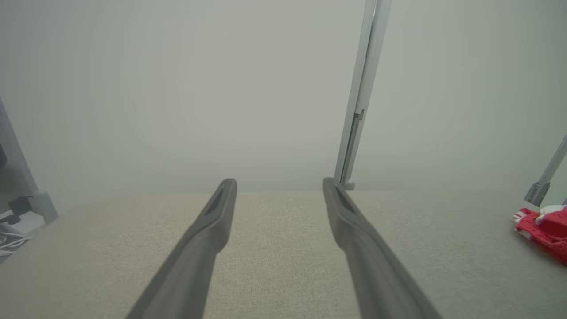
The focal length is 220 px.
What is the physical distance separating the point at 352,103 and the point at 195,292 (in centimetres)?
72.6

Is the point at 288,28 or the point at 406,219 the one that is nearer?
the point at 406,219

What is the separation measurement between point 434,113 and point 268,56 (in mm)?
603

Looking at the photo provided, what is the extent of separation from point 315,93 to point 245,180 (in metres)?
0.364

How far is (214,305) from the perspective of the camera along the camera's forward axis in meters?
0.234

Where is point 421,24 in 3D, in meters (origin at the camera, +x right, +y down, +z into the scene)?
(0.408, -0.427, 0.617)

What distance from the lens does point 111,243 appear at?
313 millimetres

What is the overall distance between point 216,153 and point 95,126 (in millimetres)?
337

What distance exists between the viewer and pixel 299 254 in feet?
0.999

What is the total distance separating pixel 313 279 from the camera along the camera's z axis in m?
0.270

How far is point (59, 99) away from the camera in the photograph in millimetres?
543

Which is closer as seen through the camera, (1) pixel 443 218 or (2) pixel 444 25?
(1) pixel 443 218

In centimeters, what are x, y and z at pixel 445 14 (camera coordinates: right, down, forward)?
(48.0, -45.9, 61.1)

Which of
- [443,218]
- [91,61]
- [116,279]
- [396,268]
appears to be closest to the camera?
[396,268]

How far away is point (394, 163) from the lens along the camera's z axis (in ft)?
2.701

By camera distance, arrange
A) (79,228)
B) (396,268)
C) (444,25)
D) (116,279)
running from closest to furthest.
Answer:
(396,268), (116,279), (79,228), (444,25)

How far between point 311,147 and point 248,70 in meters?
0.309

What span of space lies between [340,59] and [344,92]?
9.7 cm

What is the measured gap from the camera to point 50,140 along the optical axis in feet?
1.910

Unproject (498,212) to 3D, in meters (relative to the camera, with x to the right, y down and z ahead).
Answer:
(0.468, 0.092, 0.451)

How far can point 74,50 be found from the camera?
0.504 metres

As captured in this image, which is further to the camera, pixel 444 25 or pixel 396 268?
pixel 444 25

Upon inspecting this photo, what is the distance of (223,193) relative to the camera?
3.68 inches
